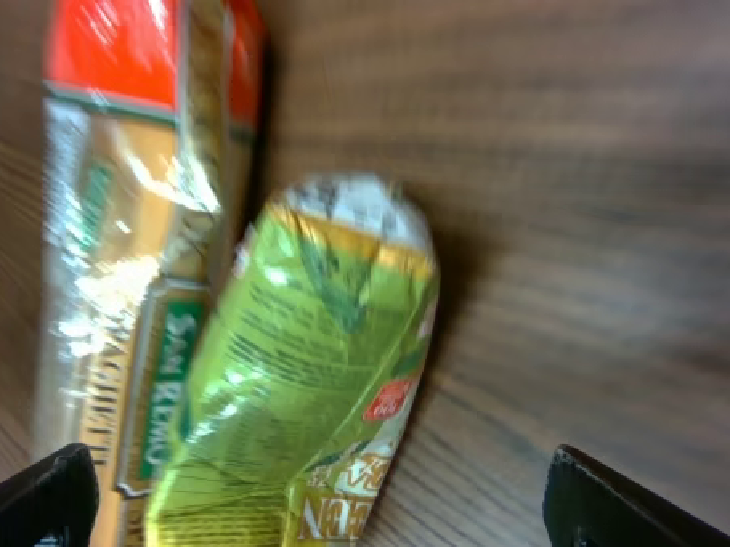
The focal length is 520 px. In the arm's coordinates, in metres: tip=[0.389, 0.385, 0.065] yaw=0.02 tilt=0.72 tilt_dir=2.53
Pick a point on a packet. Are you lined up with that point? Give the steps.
Packet: at (307, 369)
Spot straight below the gripper: (457, 400)
Gap right in the image ~ -0.018 m
Gap up in the image ~ 0.015 m
Image right, in the arm's axes = (cos(yaw), sin(yaw)) = (cos(0.02), sin(0.02)) = (1.000, 0.020)
Image up, in the arm's axes = (-sin(yaw), cos(yaw)) = (-0.020, 1.000)
Move = gap right * image right + gap up * image up = -0.018 * (1.000, 0.020) + 0.015 * (-0.020, 1.000) = (-0.018, 0.015) m
Goal = tip + move = (0.389, 0.385) + (-0.018, 0.015) = (0.371, 0.400) m
Distance to move = sqrt((-0.018)**2 + 0.015**2) = 0.023 m
Lined up (within 0.02 m)? 0.023 >= 0.02, so no
